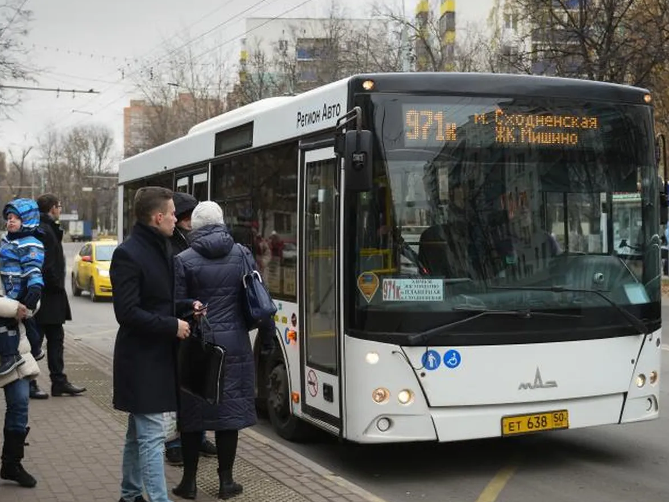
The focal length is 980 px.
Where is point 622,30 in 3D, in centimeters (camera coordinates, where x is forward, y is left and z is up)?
(3054, -893, 683)

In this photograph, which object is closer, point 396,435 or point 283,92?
point 396,435

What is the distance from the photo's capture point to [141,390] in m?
5.19

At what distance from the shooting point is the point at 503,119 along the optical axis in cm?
709

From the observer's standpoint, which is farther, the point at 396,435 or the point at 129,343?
the point at 396,435

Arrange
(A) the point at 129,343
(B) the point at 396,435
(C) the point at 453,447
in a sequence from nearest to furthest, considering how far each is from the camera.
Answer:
(A) the point at 129,343 → (B) the point at 396,435 → (C) the point at 453,447

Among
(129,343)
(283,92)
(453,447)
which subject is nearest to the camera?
(129,343)

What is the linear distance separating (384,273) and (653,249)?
87.5 inches

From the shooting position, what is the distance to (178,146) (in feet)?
38.0

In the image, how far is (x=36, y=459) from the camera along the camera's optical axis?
706 cm

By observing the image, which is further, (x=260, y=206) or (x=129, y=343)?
(x=260, y=206)

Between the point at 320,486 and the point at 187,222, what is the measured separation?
2.07 metres

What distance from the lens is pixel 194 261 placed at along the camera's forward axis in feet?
19.1

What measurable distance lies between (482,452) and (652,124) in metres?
2.94

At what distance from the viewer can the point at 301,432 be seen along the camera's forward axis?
8128mm

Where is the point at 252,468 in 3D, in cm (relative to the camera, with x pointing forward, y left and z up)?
(683, 57, -152)

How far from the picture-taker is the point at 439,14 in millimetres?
77050

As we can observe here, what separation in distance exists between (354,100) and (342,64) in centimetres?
2998

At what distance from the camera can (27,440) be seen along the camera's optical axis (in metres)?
7.70

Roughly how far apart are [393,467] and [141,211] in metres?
3.27

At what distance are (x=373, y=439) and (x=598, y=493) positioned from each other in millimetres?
1563

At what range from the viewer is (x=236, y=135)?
954 cm

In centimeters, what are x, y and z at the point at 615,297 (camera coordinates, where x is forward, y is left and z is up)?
(728, -208, -34)
